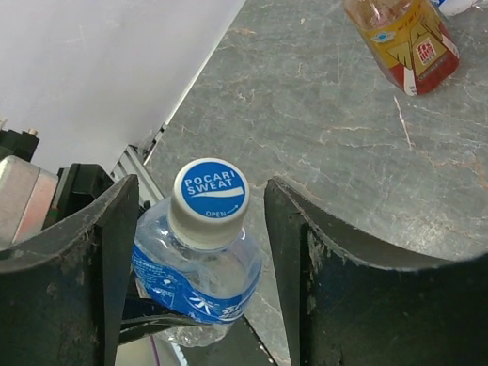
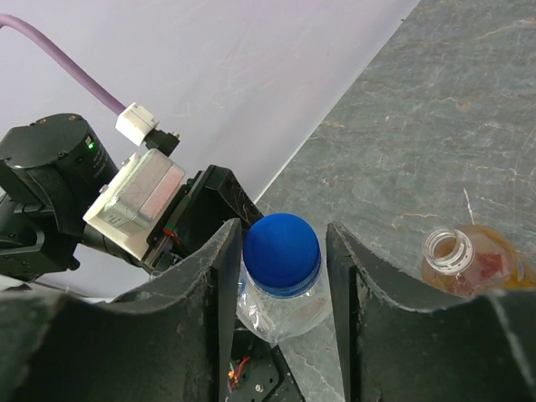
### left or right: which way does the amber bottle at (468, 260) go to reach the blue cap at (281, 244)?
left

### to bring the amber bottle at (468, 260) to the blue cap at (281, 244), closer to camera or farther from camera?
closer

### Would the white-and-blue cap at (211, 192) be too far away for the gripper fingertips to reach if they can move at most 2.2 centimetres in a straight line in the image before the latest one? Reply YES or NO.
NO

